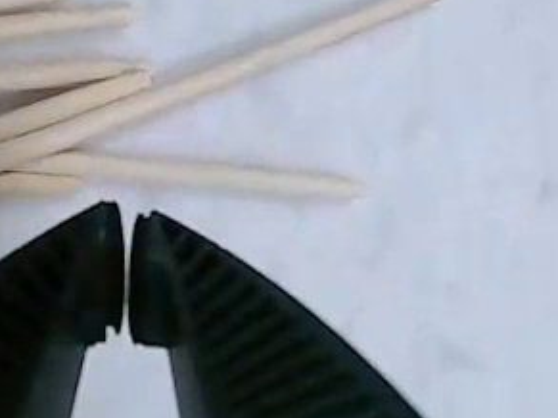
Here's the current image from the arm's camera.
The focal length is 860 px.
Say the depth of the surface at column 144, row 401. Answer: 0.182 m or so.
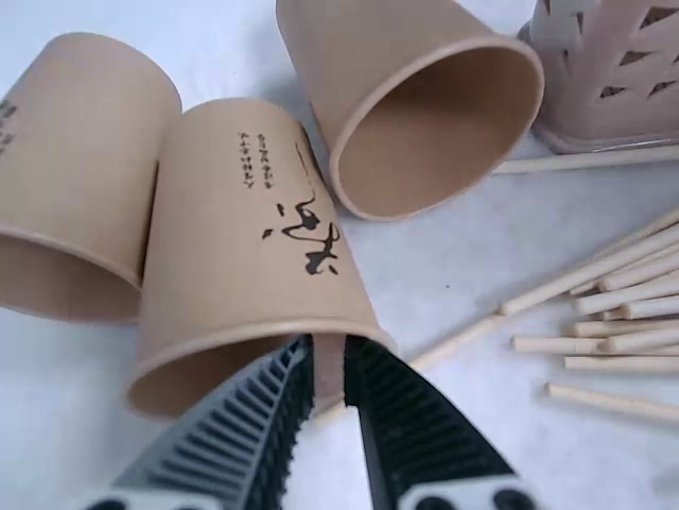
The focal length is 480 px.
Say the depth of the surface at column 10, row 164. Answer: 0.133 m or so.
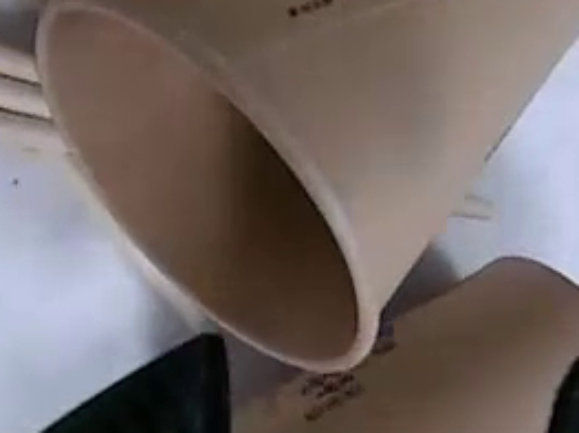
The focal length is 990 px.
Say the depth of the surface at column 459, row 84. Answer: 0.150 m or so.
